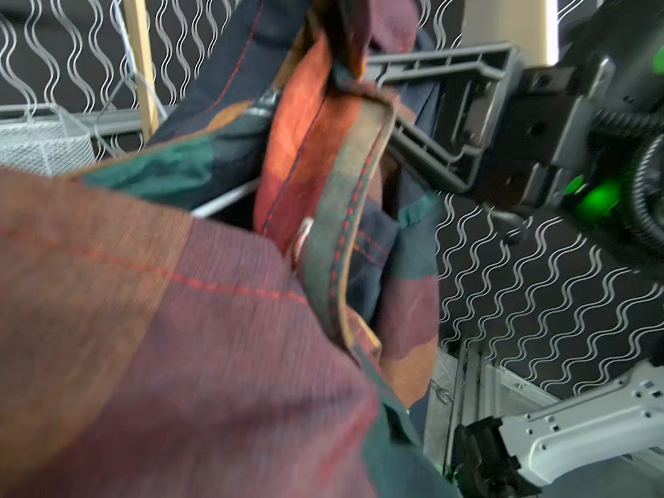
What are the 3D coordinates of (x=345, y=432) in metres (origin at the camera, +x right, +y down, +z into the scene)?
(0.003, 0.039, 0.066)

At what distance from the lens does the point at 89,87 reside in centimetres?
42.8

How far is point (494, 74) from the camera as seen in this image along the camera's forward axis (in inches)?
5.02

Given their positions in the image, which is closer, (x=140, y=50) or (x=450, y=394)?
(x=140, y=50)

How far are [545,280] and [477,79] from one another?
0.588 m

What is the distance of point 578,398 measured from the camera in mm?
373

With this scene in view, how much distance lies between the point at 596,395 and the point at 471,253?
0.309 metres

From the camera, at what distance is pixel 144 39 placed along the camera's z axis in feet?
1.028

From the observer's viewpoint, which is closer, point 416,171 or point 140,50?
point 416,171

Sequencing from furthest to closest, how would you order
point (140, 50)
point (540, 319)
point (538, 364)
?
1. point (538, 364)
2. point (540, 319)
3. point (140, 50)

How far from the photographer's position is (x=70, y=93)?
40.5cm

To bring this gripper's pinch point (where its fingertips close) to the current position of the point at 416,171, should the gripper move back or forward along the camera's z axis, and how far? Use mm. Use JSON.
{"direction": "forward", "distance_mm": 40}

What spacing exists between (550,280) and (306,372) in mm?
667

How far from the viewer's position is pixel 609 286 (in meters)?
0.543

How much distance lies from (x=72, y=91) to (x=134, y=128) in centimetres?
9.9

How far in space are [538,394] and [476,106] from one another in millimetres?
767

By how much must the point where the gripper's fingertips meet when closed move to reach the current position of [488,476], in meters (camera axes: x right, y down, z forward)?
(0.221, 0.247, 0.323)

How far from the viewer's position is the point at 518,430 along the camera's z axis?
1.291ft

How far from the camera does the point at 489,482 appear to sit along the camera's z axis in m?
0.420

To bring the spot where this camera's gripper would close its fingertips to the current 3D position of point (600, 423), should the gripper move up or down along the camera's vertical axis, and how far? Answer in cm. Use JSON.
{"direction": "down", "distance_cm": 13.8}

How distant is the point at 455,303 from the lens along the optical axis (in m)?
0.702

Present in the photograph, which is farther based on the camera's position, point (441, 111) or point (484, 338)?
point (484, 338)

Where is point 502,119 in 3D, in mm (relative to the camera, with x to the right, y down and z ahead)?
(80, -58, 138)

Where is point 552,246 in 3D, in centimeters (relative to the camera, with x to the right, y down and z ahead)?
(40.4, -0.5, 55.5)

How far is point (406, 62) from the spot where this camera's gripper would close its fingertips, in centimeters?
12.8

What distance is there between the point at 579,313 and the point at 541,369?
0.159 metres

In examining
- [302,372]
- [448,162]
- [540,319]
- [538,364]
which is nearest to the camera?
[302,372]
